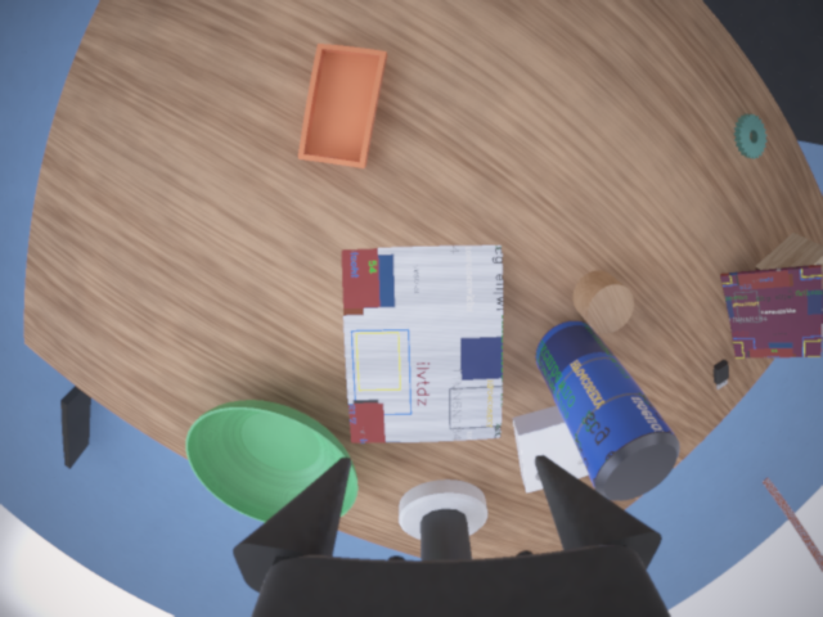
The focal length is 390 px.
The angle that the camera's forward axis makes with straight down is 25 deg.
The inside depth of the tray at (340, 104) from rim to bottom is 1 cm.
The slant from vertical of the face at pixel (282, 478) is 57 deg.
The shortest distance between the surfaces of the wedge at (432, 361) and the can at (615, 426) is 3 cm.
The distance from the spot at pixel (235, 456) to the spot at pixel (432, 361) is 22 cm.
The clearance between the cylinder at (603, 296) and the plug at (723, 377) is 16 cm.
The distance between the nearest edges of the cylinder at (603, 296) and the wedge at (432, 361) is 6 cm.
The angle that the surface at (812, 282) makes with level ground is 48 deg.
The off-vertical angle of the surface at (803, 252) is 0 deg.
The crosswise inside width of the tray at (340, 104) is 3 cm.
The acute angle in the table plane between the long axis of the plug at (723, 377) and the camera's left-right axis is 61 deg.
